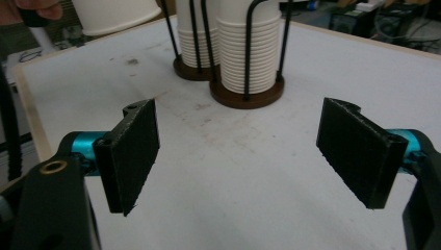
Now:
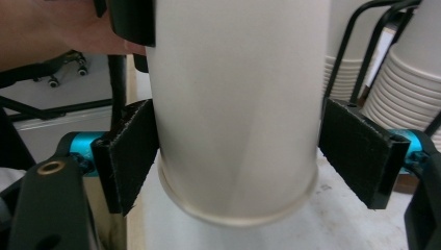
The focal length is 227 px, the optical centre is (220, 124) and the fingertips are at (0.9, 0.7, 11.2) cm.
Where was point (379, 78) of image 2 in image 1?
[218, 38]
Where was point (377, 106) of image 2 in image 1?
[224, 58]
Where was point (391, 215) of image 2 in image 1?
[249, 122]
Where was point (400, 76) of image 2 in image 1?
[226, 30]
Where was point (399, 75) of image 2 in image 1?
[226, 30]
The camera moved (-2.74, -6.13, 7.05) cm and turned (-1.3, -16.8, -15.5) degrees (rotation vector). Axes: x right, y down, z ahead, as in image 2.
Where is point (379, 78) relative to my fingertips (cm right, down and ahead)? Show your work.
Same point in image 1: (218, 38)
Lens distortion: small
With the camera's turn undone = (218, 38) rotated by (1.3, 16.8, 15.5) degrees = (312, 39)
Disparity in x = 312 - 379 = -67 px
Pixels from centre = 312 - 220 = 92 px
Depth = (focal length × move right - pixels from centre × move ahead) / disparity = (227 × (-2.74) - 92 × 7.05) / (-67) = (-621.98 - 648.6) / (-67) = -1270.58 / (-67) = 19.0 cm
Right of the camera ≈ 13.5 cm
Down from the camera ≈ -3.9 cm
From the fingertips = (right, down, depth) - fingertips = (13.5, -3.9, 19.0) - (0.9, 0.7, 11.2) = (12.6, -4.6, 7.8) cm
Would closing now pinch that exact spot? no
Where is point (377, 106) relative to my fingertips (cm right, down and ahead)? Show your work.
Same point in image 1: (224, 58)
Lens distortion: small
With the camera's turn undone = (224, 58) rotated by (1.3, 16.8, 15.5) degrees = (312, 61)
Disparity in x = 312 - 377 = -65 px
Pixels from centre = 312 - 220 = 92 px
Depth = (focal length × move right - pixels from centre × move ahead) / disparity = (227 × (-2.74) - 92 × 7.05) / (-65) = (-621.98 - 648.6) / (-65) = -1270.58 / (-65) = 19.5 cm
Right of the camera = (x - centre x) × depth / focal length = (377 - 220) × 19.5 / 227 = 13.5 cm
Down from the camera = (y - centre y) × depth / focal length = (106 - 124) × 19.5 / 227 = -1.5 cm
From the fingertips = (right, down, depth) - fingertips = (13.5, -1.5, 19.5) - (0.9, 0.7, 11.2) = (12.6, -2.2, 8.3) cm
Would closing now pinch that exact spot? no
